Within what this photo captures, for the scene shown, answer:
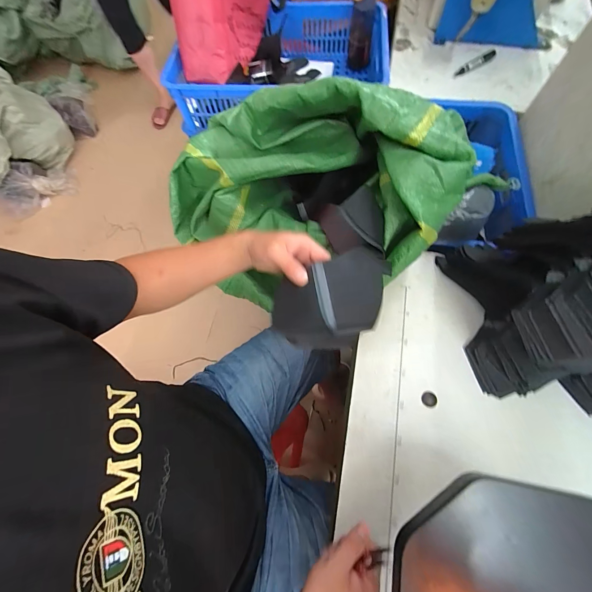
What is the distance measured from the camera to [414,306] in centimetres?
50.3

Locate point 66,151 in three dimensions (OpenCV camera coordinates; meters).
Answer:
(-1.228, -0.774, 1.547)

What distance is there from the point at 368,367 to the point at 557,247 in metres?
0.291

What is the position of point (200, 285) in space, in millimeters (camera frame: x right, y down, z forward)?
(-142, -16, 428)

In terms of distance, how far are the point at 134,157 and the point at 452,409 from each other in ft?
6.555

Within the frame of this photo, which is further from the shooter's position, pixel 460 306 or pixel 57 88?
pixel 57 88

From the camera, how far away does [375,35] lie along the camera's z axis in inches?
33.64

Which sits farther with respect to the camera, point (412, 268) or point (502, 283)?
point (412, 268)

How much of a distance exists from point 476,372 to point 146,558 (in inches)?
18.37

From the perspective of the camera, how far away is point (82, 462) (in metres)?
0.199

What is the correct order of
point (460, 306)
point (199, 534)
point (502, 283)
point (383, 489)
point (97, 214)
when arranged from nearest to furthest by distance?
point (199, 534) → point (383, 489) → point (502, 283) → point (460, 306) → point (97, 214)

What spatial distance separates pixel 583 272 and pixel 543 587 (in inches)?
11.40

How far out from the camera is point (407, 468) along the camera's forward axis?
0.408 m

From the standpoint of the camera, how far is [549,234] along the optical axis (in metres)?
0.366

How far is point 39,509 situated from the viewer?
171 millimetres

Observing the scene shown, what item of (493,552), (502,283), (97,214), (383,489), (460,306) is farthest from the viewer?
(97,214)

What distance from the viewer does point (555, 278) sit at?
13.09 inches

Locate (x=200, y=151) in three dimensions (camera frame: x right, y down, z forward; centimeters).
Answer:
(-18.7, -28.3, 56.6)

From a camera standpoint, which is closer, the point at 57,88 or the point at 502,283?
the point at 502,283

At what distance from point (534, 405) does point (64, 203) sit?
2.045 metres

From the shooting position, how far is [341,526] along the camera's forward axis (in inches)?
14.79

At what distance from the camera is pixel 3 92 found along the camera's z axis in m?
1.386

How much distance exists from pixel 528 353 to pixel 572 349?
0.057 m
